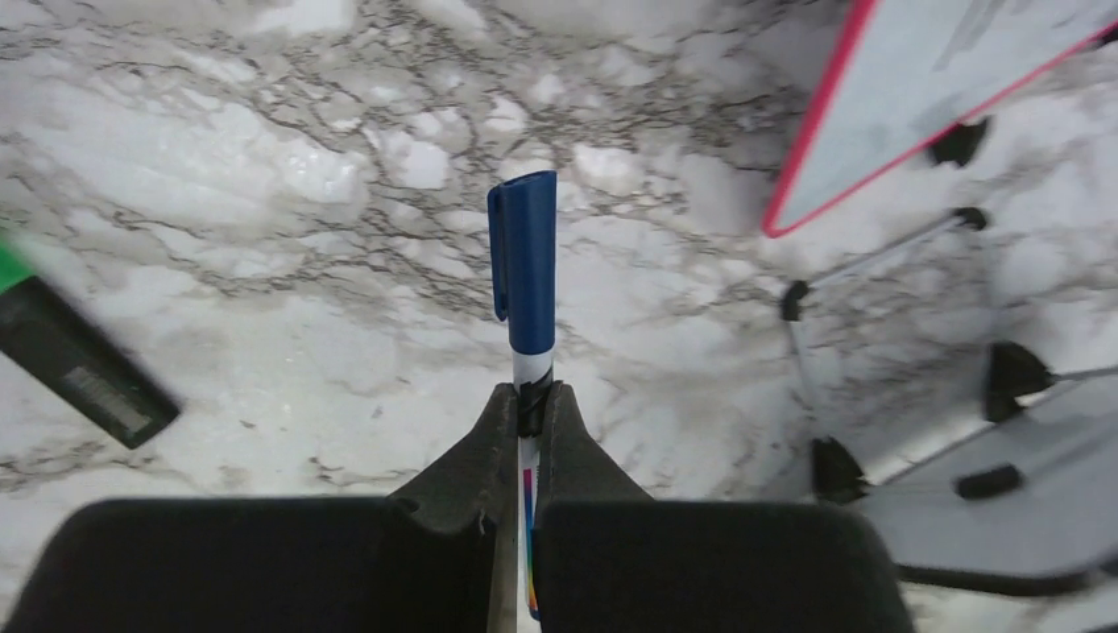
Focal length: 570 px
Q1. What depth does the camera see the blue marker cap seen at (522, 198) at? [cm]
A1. around 11.6 cm

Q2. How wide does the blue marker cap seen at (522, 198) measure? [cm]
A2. around 1.3 cm

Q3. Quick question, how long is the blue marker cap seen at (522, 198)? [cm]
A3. around 4.0 cm

